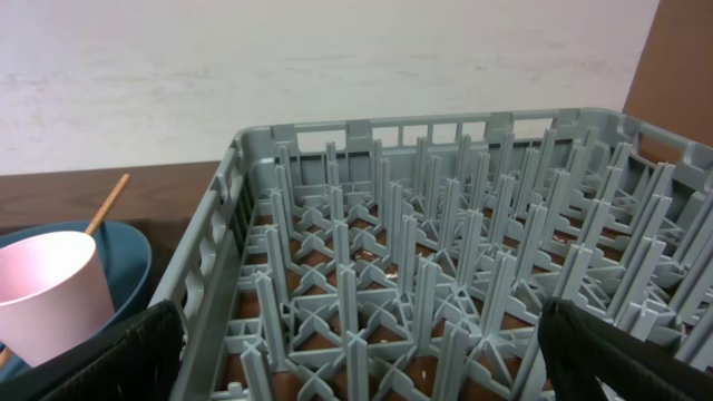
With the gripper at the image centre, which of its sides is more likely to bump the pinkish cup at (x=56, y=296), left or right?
Left

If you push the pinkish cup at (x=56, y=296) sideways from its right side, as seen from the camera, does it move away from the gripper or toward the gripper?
Away from the gripper

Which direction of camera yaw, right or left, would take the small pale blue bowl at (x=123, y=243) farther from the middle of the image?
Right

